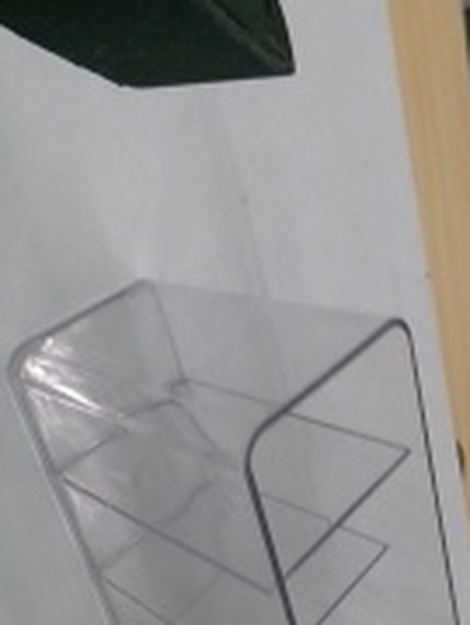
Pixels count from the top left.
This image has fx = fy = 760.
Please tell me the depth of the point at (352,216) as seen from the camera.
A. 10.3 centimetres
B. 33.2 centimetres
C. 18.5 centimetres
B

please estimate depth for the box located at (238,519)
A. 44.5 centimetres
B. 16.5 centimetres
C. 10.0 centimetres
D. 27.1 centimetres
B

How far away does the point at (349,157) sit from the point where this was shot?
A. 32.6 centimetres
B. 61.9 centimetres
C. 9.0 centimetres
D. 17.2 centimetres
A

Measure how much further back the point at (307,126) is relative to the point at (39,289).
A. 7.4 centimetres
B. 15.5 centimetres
A

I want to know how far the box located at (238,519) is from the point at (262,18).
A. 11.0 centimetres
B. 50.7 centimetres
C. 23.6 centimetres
A

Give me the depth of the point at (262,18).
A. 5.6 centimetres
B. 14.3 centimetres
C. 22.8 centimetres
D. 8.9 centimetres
D

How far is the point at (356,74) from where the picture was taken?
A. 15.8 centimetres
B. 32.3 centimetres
B

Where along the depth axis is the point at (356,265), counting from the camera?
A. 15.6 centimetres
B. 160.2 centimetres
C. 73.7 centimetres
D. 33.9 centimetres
D

